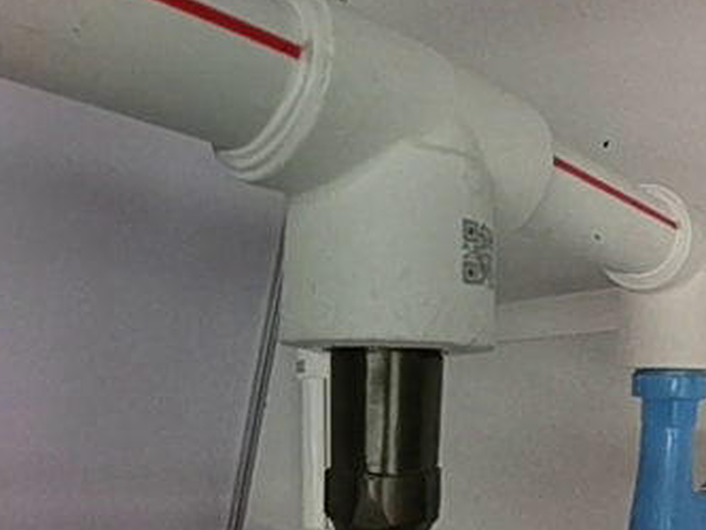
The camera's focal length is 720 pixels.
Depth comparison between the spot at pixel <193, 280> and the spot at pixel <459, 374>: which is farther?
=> the spot at pixel <193, 280>
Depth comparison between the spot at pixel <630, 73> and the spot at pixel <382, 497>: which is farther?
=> the spot at pixel <630, 73>
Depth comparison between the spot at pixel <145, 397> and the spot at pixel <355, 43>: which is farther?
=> the spot at pixel <145, 397>
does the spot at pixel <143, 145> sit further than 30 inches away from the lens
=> no
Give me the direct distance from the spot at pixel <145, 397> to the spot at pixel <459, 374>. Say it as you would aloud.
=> twelve inches
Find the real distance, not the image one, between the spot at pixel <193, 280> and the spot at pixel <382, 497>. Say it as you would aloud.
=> twenty-three inches
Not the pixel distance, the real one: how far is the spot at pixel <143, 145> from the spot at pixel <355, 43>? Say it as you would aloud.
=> twenty-one inches
